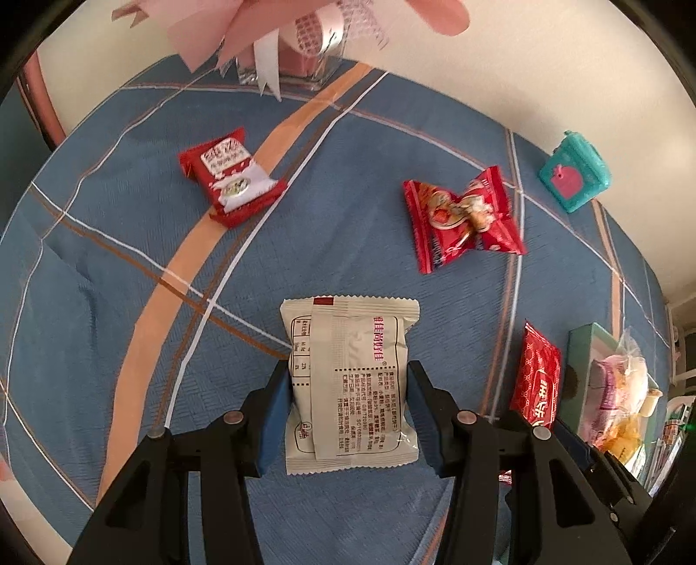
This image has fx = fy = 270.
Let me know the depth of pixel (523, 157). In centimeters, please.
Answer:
About 26.2 cm
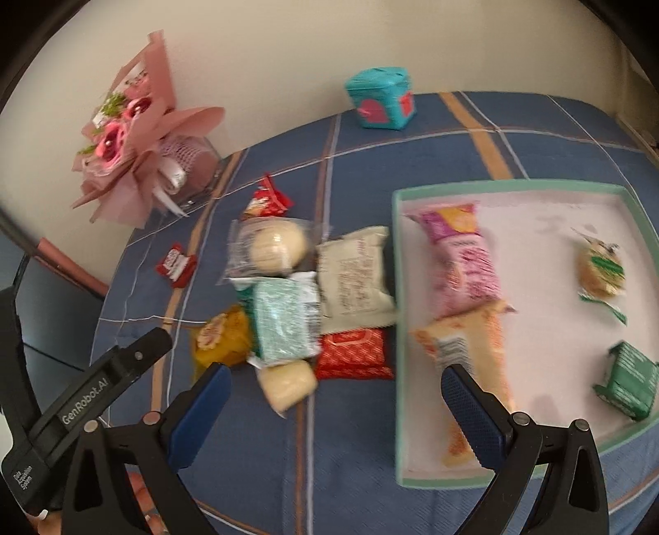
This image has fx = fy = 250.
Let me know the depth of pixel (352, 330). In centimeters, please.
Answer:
About 19.2 cm
